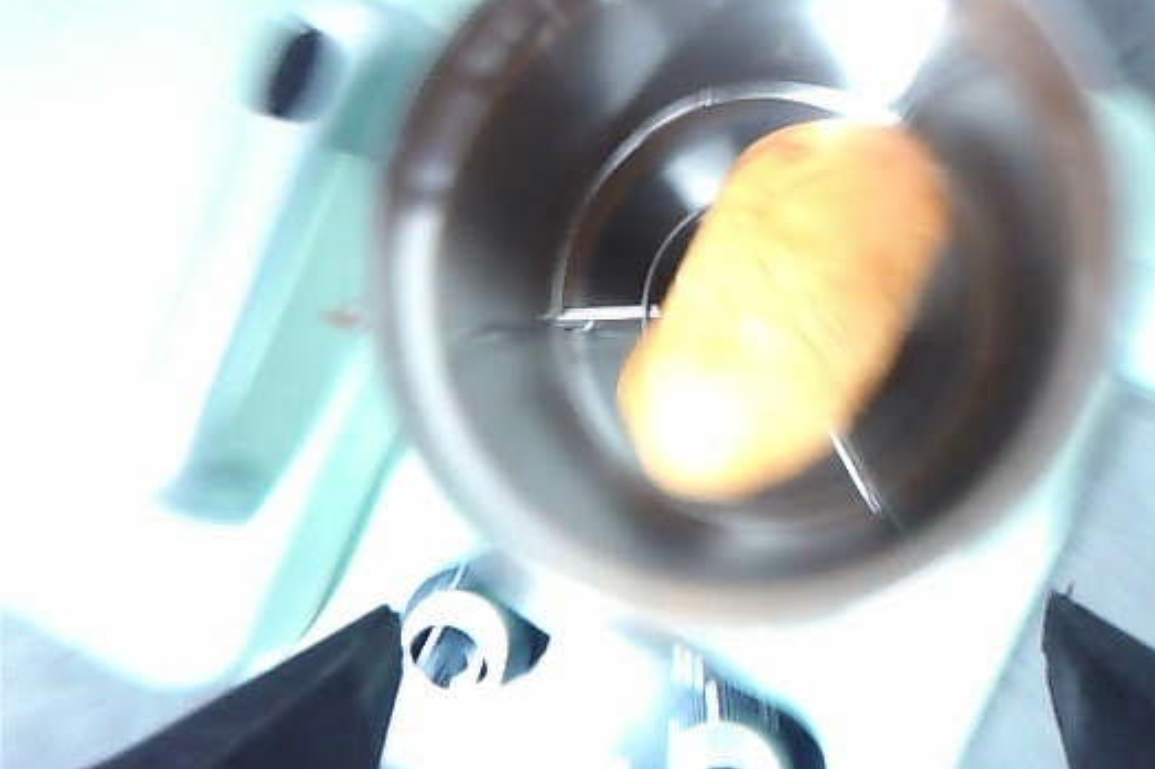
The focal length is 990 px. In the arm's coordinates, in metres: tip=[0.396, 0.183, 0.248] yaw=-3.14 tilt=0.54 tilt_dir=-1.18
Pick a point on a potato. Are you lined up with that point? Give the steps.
Potato: at (776, 338)
Spot straight below the gripper: (811, 590)
Gap right in the picture ≈ -0.007 m
Gap up in the picture ≈ 0.051 m
Picture right, in the arm's axes = (cos(yaw), sin(yaw)) = (cos(-3.14), sin(-3.14)) = (-1.000, -0.002)
Picture up, in the arm's axes = (-sin(yaw), cos(yaw)) = (0.002, -1.000)
Move = gap right × picture right + gap up × picture up = -0.007 × (-1.000, -0.002) + 0.051 × (0.002, -1.000) = (0.007, -0.051) m
Target = tip + move = (0.396, 0.183) + (0.007, -0.051) = (0.403, 0.132) m
Distance to move = √(0.007² + (-0.051)²) = 0.051 m
Lined up (within 0.02 m)? 0.051 ≥ 0.02, so no
